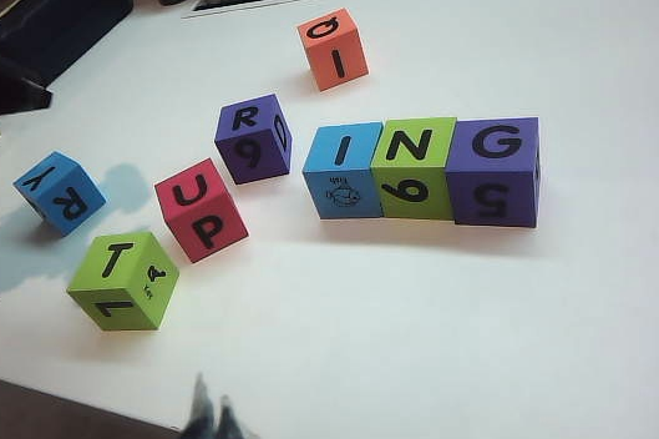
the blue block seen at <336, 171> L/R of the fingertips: right
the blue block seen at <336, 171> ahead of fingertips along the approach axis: 0.284m
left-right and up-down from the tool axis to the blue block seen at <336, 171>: right 0.052m and down 0.111m
